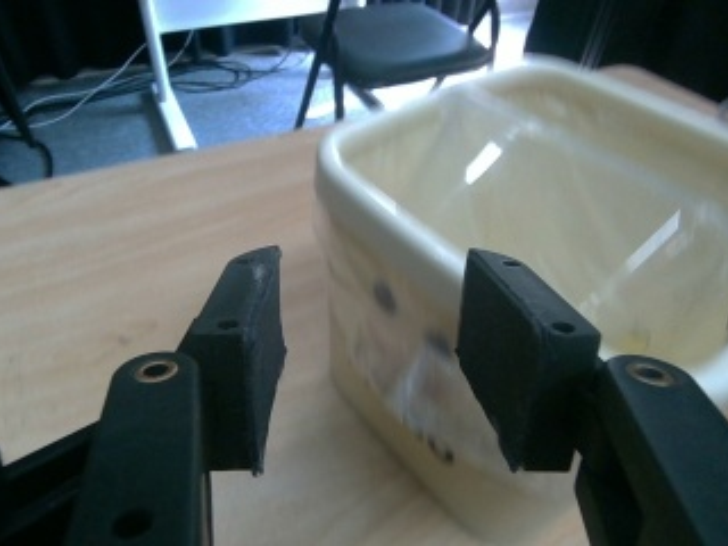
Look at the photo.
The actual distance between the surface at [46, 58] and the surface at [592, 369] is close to 219.9 centimeters.
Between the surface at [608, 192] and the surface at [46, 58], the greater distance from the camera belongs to the surface at [46, 58].
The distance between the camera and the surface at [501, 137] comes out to 25.9 centimeters.
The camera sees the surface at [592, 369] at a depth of 7.5 centimeters.
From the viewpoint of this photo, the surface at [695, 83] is 138.9 centimeters away.
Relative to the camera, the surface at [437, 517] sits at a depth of 23.9 centimeters.
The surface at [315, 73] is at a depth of 114.7 centimeters.
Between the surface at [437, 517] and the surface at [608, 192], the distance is 17.6 centimeters.
